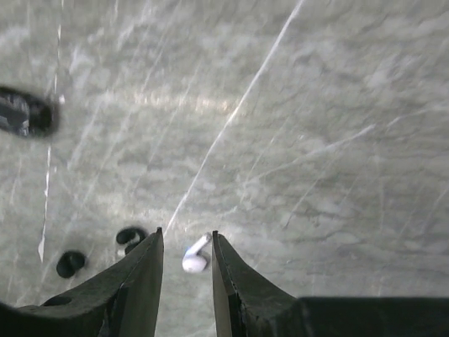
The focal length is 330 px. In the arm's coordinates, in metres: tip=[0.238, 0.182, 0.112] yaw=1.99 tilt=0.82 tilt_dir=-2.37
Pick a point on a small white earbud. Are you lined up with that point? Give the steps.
Small white earbud: at (194, 263)
Spot straight below the gripper: (241, 210)
Error right in the picture ≈ -0.033 m
Error up in the picture ≈ -0.041 m
Picture right, in the arm's axes = (cos(yaw), sin(yaw)) = (cos(1.99), sin(1.99)) = (-0.407, 0.913)
Picture up, in the arm's axes = (-sin(yaw), cos(yaw)) = (-0.913, -0.407)
Move = error right * picture right + error up * picture up = -0.033 * (-0.407, 0.913) + (-0.041) * (-0.913, -0.407) = (0.051, -0.013) m
Target = tip + move = (0.238, 0.182) + (0.051, -0.013) = (0.289, 0.169) m
Length of the move = sqrt(0.051^2 + (-0.013)^2) = 0.053 m
Lined up (within 0.02 m)? 0.053 >= 0.02, so no
